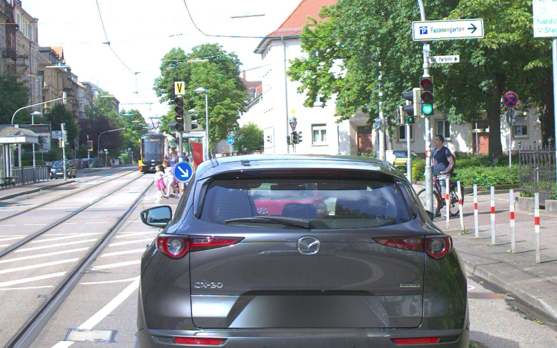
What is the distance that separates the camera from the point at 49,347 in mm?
9786

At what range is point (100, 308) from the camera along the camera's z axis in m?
12.2

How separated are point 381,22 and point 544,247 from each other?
2780 cm

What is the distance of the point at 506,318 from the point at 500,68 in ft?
109

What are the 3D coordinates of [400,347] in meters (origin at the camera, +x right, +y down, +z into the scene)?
(0.61, 0.85, 6.08)

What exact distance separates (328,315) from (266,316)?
0.31 metres

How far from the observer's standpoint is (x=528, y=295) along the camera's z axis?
44.2ft

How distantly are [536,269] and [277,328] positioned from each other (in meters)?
9.66

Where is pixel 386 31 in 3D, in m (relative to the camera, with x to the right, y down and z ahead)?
(4.06, -5.32, 46.20)

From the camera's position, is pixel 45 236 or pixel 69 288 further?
pixel 45 236

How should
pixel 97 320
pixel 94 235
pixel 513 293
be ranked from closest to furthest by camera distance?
pixel 97 320, pixel 513 293, pixel 94 235

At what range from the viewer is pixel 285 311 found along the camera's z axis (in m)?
6.16

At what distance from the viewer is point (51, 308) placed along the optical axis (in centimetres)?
1237

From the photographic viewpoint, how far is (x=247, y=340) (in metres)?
6.10

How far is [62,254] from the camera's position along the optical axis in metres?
18.9

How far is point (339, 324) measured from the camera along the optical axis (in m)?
6.27

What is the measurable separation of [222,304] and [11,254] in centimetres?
1380

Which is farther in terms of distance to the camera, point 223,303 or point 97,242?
point 97,242

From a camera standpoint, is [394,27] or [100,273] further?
[394,27]

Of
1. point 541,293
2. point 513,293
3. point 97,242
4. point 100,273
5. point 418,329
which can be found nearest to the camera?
point 418,329

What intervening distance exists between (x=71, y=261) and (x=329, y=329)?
12.0 metres

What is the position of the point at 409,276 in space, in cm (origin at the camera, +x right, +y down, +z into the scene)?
(65, 51, 611)

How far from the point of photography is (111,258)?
714 inches
